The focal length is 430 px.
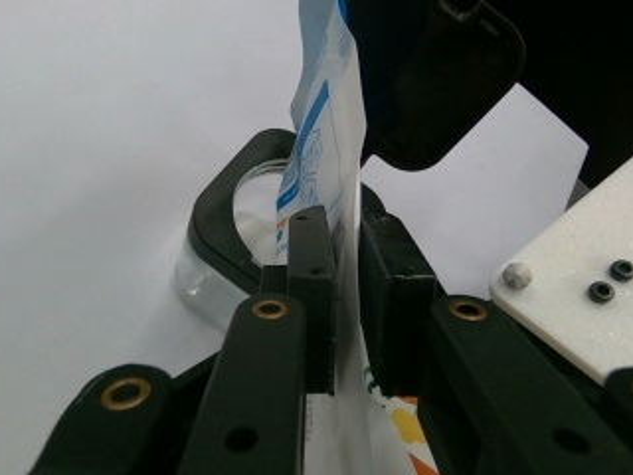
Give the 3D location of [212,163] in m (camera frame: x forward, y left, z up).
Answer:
(0.272, 0.066, 0.047)

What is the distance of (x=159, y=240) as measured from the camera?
237 millimetres

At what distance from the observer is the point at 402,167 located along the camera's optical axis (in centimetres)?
20.3

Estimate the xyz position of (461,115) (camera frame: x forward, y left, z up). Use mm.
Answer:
(178, -59, 50)

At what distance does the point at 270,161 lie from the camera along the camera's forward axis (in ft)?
0.619

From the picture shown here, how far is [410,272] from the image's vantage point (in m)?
0.080

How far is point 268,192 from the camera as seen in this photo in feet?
0.621

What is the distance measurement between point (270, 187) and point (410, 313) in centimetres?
12.2

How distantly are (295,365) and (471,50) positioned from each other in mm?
149

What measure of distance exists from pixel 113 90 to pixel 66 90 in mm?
27

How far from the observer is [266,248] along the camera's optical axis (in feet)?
0.563

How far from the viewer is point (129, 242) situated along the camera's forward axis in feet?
0.753

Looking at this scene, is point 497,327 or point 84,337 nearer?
point 497,327

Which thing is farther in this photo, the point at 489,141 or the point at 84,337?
the point at 489,141

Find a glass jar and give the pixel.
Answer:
[220, 238]

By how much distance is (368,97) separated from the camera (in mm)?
189

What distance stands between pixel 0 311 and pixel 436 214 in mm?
279

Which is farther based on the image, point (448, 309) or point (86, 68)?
point (86, 68)
